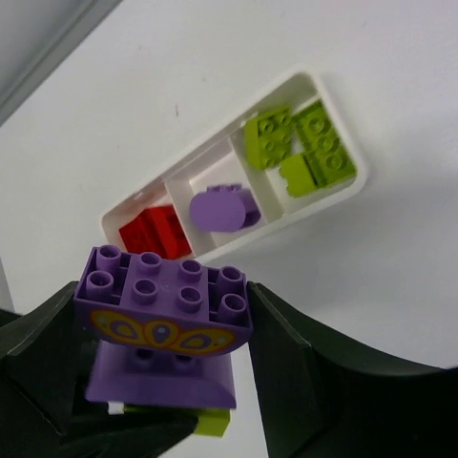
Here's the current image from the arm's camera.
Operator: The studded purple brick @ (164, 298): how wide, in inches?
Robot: 1.3in
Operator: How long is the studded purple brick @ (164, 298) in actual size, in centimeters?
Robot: 6.0cm
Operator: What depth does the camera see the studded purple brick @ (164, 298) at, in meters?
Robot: 0.127m
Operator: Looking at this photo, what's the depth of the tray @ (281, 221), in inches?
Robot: 11.2in
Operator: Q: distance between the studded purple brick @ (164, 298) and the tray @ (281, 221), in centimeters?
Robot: 18.0cm
